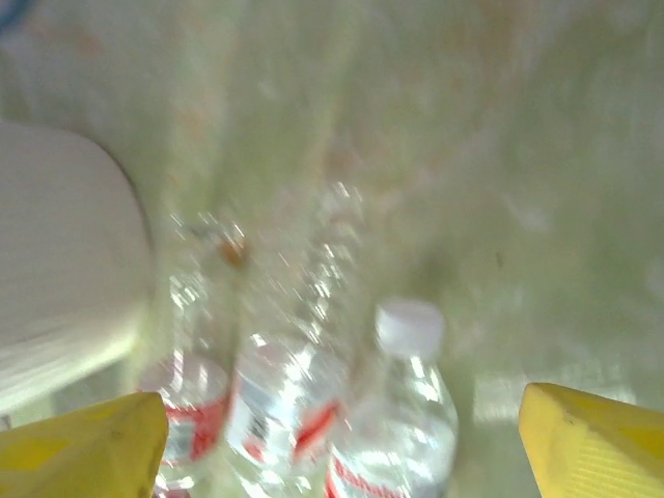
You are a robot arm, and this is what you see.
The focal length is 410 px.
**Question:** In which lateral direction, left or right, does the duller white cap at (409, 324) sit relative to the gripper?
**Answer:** Right

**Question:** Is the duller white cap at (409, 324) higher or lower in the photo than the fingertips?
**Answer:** Higher

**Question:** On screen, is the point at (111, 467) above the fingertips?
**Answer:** No

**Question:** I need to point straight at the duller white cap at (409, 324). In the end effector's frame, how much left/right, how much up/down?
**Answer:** Right: 3.4 cm / down: 4.1 cm

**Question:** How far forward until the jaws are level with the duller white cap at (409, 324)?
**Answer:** ~9.2 cm

